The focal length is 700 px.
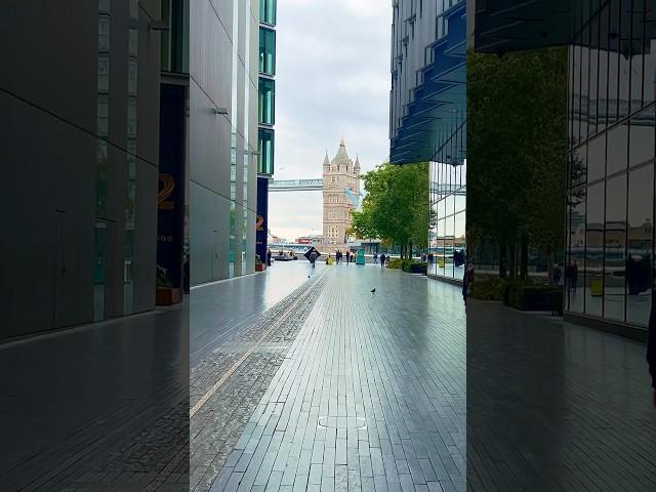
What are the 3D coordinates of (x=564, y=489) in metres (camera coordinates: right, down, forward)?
(1.66, 1.71, 4.91)

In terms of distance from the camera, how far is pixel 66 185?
13805 millimetres

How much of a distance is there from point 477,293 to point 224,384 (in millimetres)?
18275

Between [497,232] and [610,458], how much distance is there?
17.3m

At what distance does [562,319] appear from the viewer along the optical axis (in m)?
18.4

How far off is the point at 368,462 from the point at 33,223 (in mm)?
9311

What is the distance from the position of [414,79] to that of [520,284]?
40.7ft

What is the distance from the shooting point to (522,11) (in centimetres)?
1728

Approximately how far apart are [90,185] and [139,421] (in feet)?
30.6

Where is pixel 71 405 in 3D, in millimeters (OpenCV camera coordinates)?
(-2709, 1682, 7363)

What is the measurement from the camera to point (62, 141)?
44.6 feet

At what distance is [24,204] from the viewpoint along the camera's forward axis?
40.3 ft

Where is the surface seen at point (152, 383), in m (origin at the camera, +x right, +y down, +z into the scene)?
(-2.17, 1.70, 8.62)

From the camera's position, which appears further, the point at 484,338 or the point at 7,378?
the point at 484,338

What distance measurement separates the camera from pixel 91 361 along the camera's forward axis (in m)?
10.2

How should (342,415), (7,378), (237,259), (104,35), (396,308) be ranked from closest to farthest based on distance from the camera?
(342,415) < (7,378) < (104,35) < (396,308) < (237,259)

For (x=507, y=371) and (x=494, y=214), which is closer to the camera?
(x=507, y=371)

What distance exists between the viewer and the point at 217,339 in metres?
12.8

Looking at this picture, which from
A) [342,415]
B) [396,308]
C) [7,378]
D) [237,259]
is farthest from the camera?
[237,259]

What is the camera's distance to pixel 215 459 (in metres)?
5.55

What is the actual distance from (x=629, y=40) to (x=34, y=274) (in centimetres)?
1296

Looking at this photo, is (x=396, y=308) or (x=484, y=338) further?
(x=396, y=308)

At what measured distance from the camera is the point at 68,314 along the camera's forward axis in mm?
13875
